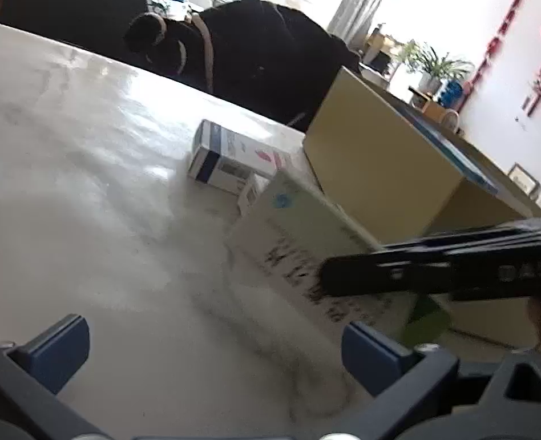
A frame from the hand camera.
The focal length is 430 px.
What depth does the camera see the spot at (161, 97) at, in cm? 44.3
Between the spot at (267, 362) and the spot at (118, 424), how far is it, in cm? 8.9
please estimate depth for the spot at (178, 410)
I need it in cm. 15.9
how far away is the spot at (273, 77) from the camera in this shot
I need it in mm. 1016
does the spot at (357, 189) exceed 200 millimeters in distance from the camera yep
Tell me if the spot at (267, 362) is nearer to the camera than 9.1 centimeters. nope
